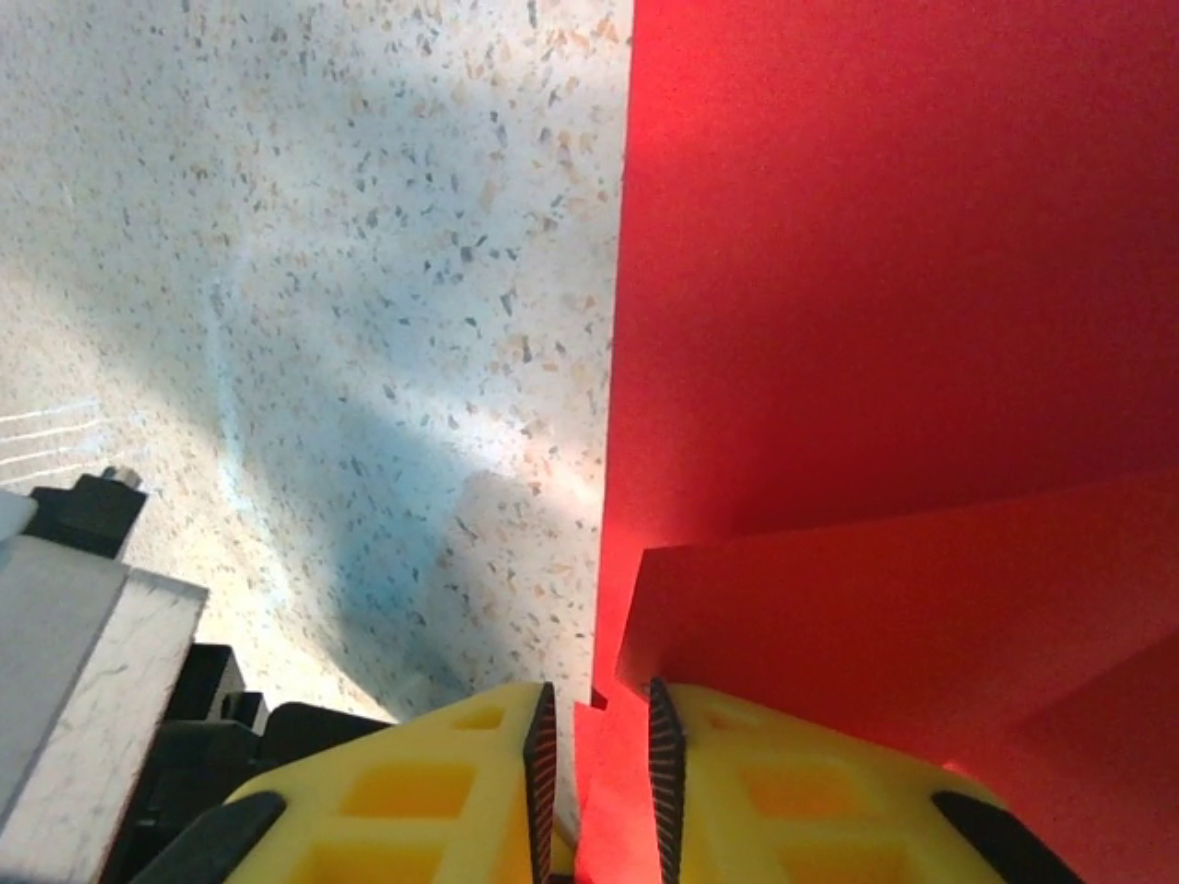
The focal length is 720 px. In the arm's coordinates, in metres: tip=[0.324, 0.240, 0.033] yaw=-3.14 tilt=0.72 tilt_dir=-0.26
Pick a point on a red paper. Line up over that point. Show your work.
Red paper: pixel (885, 369)
Going straight down, the gripper lands at: (622, 702)
Gap right in the image ≈ 0.027 m
Gap up in the image ≈ 0.046 m
Image right, in the arm's axes = (cos(yaw), sin(yaw)) = (cos(-3.14), sin(-3.14)) = (-1.000, -0.002)
Image up, in the arm's axes = (-sin(yaw), cos(yaw)) = (0.002, -1.000)
Move = gap right × image right + gap up × image up = 0.027 × (-1.000, -0.002) + 0.046 × (0.002, -1.000) = (-0.027, -0.046) m
Goal = tip + move = (0.324, 0.240) + (-0.027, -0.046) = (0.297, 0.194) m
Distance to move = √((-0.027)² + (-0.046)²) = 0.053 m
Lined up before moving (within 0.02 m)? 0.053 ≥ 0.02, so no
